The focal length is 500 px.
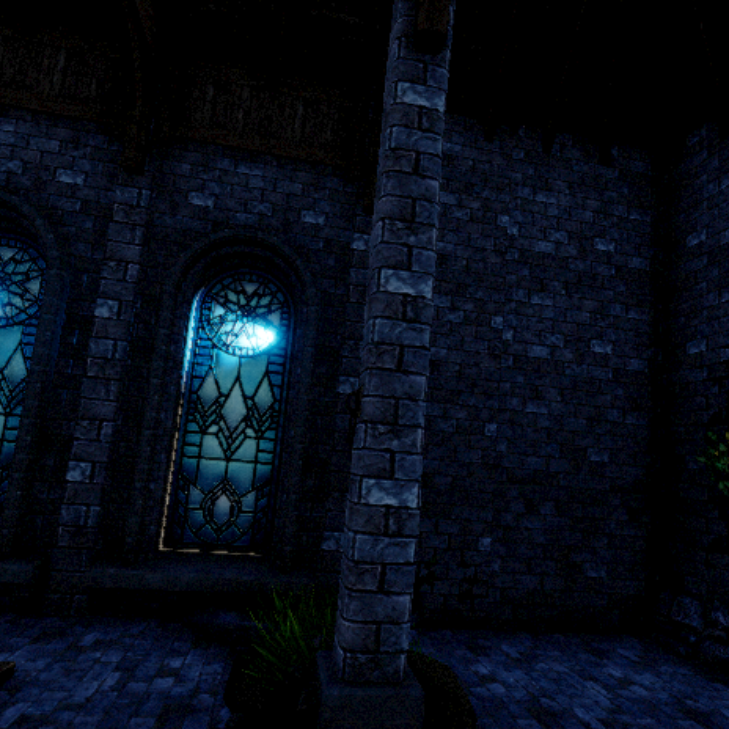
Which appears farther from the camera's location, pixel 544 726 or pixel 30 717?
pixel 544 726

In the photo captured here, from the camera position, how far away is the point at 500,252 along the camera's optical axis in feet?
23.6

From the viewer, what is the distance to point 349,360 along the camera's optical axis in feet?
21.4

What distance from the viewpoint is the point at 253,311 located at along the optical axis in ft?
22.6

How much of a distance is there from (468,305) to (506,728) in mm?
4870

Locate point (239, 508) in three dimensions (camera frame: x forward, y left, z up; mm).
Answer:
(6408, 1601, -1861)

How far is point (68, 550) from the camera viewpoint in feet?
18.4

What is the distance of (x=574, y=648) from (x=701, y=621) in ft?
5.12

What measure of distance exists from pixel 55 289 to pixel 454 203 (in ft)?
17.1

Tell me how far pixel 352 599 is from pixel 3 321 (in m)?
5.71

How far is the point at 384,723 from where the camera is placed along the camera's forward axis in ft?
10.5

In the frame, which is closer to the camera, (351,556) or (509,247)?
(351,556)

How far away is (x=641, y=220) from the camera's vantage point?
25.2 feet

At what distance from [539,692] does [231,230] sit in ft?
19.8

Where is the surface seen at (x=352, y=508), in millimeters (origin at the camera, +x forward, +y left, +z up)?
(3617, 82, -1054)

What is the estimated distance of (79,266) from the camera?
6.24 metres

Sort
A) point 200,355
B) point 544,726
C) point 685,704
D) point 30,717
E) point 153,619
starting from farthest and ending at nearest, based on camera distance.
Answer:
1. point 200,355
2. point 153,619
3. point 685,704
4. point 544,726
5. point 30,717

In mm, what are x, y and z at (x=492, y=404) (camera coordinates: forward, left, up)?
(6791, -1750, -557)

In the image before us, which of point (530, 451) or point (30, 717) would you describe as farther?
point (530, 451)

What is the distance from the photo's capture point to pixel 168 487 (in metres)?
6.31

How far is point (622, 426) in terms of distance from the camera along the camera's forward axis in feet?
23.1

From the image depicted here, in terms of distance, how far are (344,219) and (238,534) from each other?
14.4 feet

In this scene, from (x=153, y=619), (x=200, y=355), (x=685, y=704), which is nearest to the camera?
(x=685, y=704)
